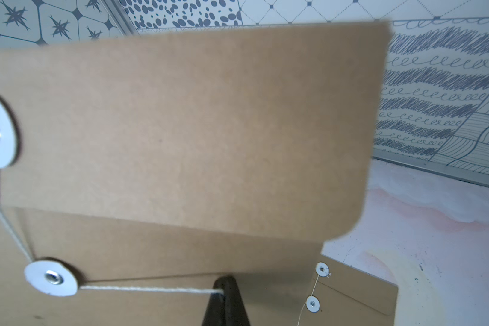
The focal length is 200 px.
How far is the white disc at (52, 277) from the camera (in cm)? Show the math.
Actual span: about 2.5 cm
Endpoints: (25, 269), (78, 285)
Apparent span = sqrt((78 - 25)^2 + (285 - 269)^2) = 55 px
Depth = focal length * actual span / apparent span = 200 * 2.5 / 55 = 9.1 cm
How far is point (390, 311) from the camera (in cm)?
34.0
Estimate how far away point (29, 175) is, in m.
0.070
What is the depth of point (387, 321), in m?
0.336
